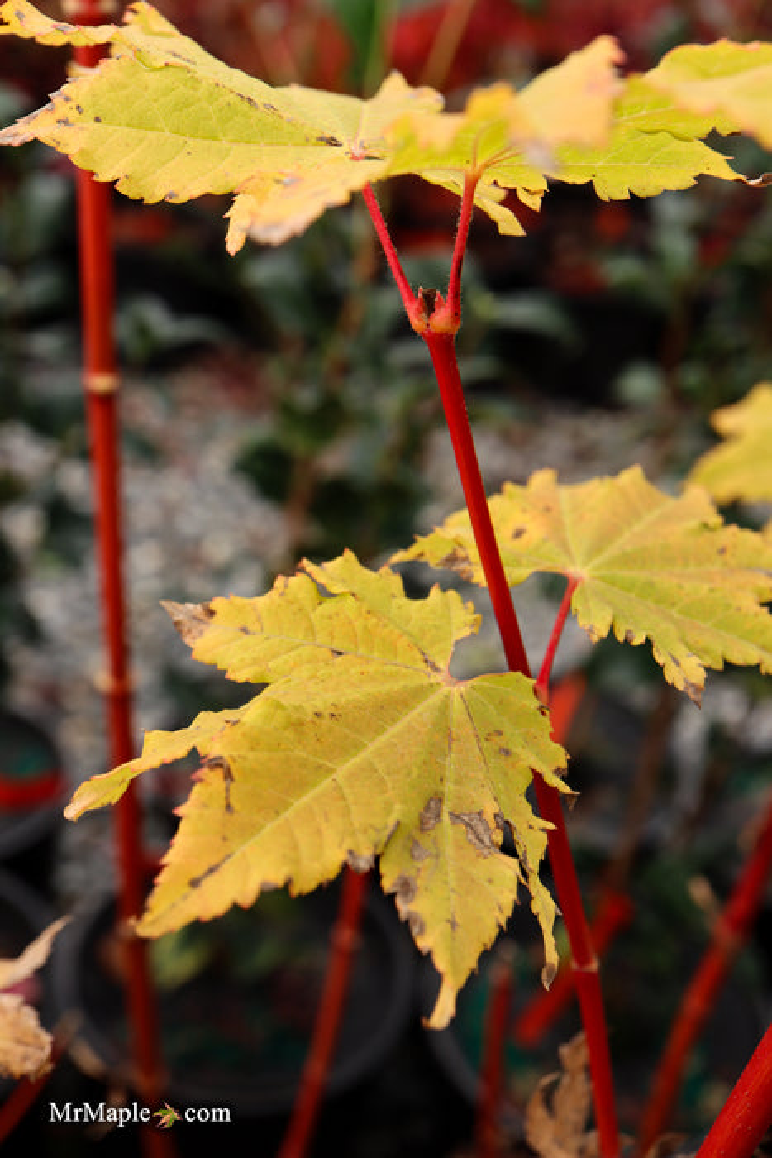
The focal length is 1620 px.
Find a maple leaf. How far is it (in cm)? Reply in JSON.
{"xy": [354, 766], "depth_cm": 29.4}
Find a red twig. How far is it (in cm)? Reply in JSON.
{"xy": [113, 596], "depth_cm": 45.7}
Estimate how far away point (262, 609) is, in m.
0.312
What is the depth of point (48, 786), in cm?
81.4
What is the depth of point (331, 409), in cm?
67.5
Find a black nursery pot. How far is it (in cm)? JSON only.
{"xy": [245, 1000], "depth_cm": 72.4}
